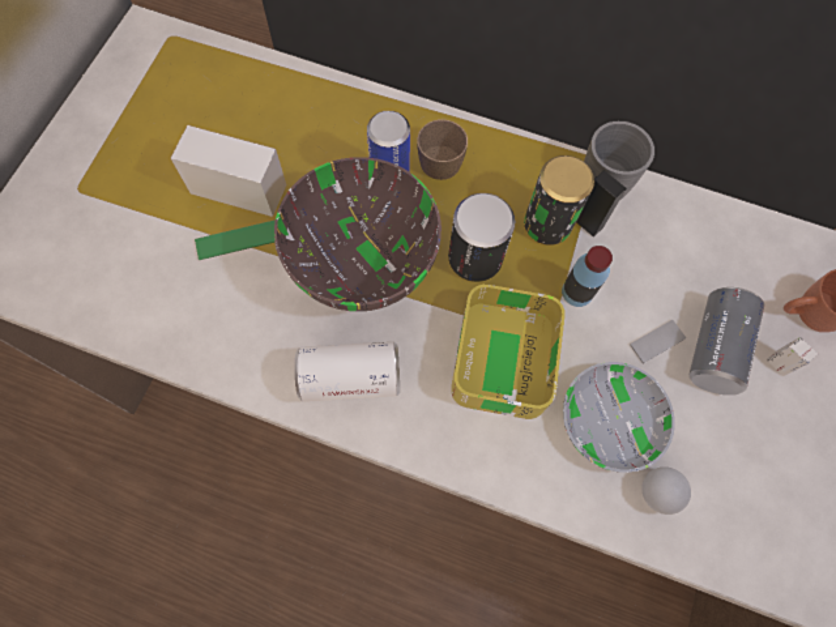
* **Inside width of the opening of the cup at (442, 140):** 6 centimeters
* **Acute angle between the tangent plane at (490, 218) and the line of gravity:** 90°
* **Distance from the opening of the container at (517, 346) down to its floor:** 6 centimeters
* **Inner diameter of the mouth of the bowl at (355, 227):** 19 centimeters
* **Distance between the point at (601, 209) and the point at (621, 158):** 13 centimeters
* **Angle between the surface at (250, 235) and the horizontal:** 0°
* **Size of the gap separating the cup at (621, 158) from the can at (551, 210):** 4 centimeters
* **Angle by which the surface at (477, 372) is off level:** 0°
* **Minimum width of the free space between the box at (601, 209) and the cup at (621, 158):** 2 centimeters
